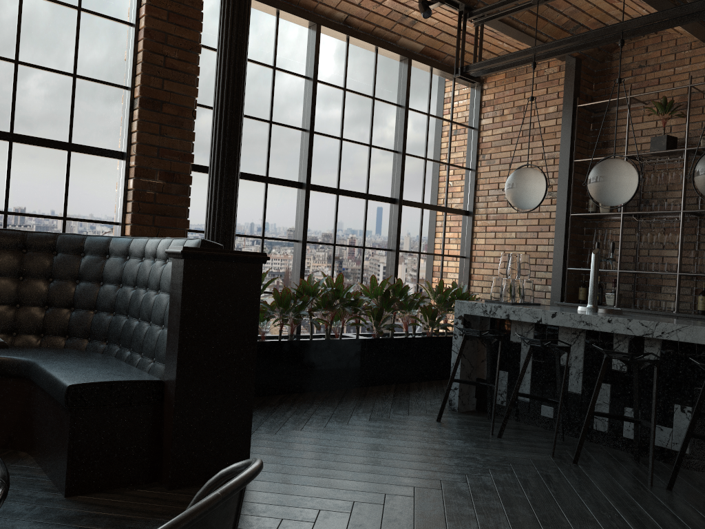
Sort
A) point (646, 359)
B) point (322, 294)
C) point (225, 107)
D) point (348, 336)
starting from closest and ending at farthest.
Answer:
point (646, 359) → point (225, 107) → point (322, 294) → point (348, 336)

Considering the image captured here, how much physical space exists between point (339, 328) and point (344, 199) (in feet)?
4.35

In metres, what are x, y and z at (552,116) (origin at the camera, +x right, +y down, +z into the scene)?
(2.17, -1.61, 6.63)

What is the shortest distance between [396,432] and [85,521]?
2191mm

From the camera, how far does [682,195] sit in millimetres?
5570

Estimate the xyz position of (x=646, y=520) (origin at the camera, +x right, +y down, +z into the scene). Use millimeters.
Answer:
(1395, 1215, 2901)

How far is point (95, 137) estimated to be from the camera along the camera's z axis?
469cm

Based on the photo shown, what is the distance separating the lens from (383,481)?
10.5 ft

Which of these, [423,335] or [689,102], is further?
[423,335]

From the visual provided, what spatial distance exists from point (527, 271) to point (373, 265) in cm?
192

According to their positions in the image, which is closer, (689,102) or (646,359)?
(646,359)

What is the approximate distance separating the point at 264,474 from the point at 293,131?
11.6 feet

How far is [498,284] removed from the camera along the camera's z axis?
502 centimetres

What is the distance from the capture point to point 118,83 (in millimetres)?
4787

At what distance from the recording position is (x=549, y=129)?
666 cm

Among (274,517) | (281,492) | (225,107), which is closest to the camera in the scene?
(274,517)

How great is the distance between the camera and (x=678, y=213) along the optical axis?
18.9 ft

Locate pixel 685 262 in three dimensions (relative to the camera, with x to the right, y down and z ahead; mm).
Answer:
(3065, -16, 5621)

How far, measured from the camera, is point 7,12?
169 inches

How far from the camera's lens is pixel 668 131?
6.06m

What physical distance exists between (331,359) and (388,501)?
8.49 ft

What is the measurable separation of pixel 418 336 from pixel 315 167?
6.54 feet

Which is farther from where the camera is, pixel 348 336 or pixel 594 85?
pixel 594 85
